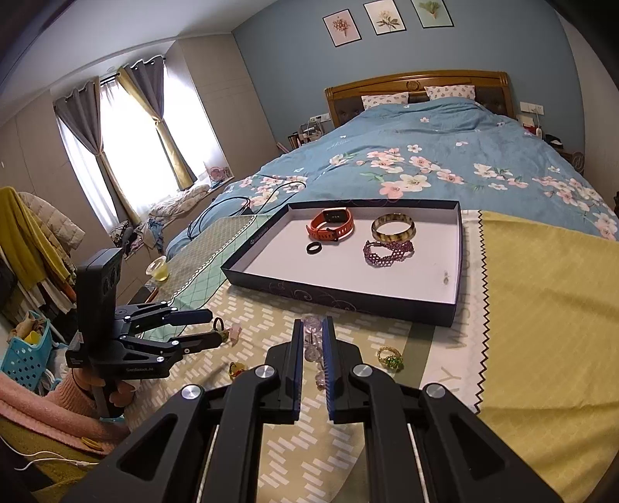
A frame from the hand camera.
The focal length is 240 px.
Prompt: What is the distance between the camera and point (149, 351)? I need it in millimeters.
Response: 174 millimeters

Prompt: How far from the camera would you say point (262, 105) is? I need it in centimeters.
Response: 247.2 centimeters

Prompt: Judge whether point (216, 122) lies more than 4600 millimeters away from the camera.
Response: No

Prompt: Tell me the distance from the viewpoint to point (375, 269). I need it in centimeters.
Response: 27.2 centimeters

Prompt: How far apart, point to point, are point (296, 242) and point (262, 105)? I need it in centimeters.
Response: 297.4 centimeters

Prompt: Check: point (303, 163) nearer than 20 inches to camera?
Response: No

